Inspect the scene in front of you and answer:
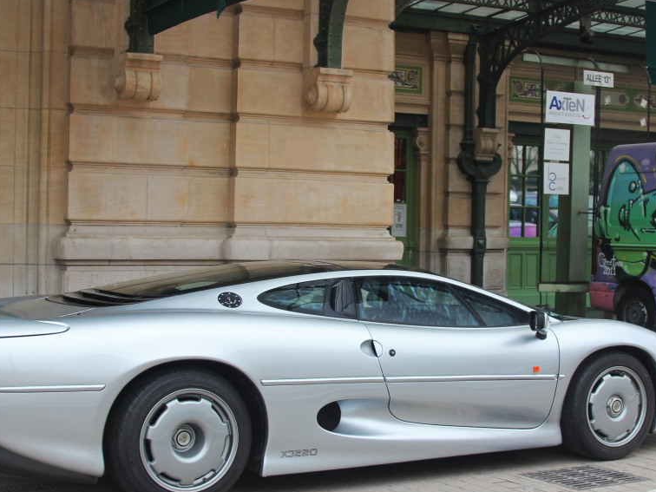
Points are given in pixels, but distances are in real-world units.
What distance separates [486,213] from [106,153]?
7789 millimetres

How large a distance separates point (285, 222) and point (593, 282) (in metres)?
6.01

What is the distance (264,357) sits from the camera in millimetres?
5496

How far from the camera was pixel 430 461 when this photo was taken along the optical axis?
6648 mm

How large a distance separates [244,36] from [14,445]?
6.19 m

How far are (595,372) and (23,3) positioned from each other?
6576mm

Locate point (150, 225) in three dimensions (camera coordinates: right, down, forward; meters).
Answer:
(-1.70, -0.20, 10.16)

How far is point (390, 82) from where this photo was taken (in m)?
11.0

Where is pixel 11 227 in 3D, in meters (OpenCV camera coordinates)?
(-2.95, -0.17, 9.99)

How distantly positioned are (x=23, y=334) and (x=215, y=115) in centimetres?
562

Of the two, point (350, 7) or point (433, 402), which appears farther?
point (350, 7)

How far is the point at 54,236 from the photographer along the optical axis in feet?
32.7

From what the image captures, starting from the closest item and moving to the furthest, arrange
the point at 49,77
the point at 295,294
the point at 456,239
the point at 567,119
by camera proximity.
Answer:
the point at 295,294, the point at 49,77, the point at 567,119, the point at 456,239

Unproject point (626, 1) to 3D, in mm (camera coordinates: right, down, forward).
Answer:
(4459, -3665, 15348)

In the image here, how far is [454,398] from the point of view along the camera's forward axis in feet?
19.9

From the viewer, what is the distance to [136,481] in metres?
5.20

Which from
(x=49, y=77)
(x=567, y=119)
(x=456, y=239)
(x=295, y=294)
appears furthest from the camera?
(x=456, y=239)

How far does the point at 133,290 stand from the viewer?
20.3 ft

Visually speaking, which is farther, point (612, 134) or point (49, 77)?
point (612, 134)

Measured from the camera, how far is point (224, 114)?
10.5 m

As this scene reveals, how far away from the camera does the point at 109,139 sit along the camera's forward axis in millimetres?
9992

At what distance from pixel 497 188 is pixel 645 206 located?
301cm

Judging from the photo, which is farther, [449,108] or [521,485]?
[449,108]
